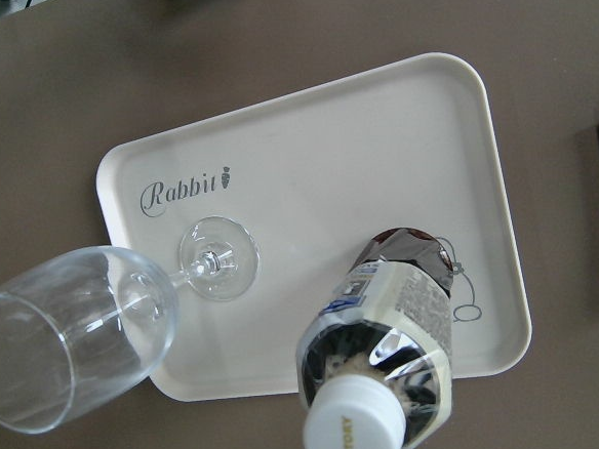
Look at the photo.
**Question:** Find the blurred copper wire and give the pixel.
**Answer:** Not in frame.

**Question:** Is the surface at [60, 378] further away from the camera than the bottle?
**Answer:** Yes.

